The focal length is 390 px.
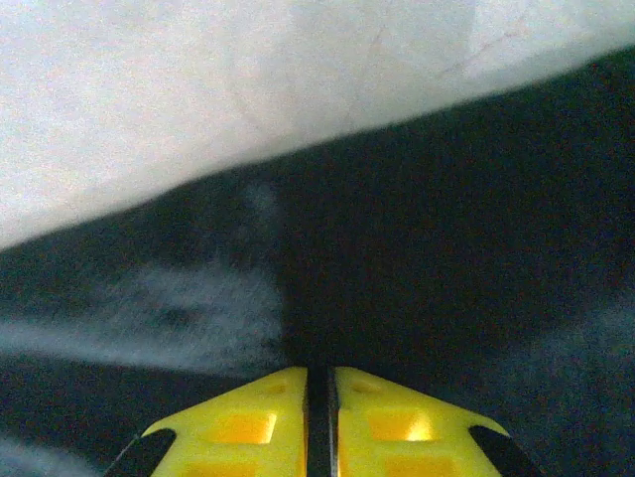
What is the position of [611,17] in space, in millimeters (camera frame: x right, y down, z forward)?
(45, -34, 59)

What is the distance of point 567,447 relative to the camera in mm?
96

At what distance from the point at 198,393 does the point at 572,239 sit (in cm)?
9.2

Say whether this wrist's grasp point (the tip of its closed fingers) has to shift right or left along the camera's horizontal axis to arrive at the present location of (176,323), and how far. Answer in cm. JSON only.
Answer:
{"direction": "left", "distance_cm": 3.5}

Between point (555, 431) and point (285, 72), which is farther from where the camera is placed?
point (555, 431)

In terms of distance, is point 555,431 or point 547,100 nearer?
point 547,100

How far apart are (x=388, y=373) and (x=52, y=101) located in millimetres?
93

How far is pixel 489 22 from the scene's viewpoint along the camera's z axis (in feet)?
0.20

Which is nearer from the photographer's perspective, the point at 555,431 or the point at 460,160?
the point at 460,160

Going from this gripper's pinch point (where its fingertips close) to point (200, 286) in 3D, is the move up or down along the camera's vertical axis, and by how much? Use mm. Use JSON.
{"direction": "up", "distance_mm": 24}

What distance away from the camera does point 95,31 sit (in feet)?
0.23

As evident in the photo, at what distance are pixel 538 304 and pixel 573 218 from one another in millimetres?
20

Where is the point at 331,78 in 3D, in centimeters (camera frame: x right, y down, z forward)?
(0.3, -2.8, 6.7)

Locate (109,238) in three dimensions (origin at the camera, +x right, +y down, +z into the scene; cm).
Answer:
(-4.6, 0.0, 8.7)

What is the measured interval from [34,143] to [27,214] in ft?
0.06

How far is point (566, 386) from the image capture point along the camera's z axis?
0.299 ft

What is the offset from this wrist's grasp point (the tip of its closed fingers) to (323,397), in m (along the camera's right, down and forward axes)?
(0.001, 0.004, 0.002)

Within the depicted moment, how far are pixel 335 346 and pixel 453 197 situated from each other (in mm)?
43

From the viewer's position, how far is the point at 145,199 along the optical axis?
0.08 metres

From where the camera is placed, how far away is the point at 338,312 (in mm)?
90

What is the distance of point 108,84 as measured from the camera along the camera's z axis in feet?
0.24

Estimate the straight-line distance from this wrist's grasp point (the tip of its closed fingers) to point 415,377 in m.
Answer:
0.02

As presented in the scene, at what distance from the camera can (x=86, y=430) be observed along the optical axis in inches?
4.06

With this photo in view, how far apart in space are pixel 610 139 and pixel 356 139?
45mm

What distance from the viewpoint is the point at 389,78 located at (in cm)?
6.6
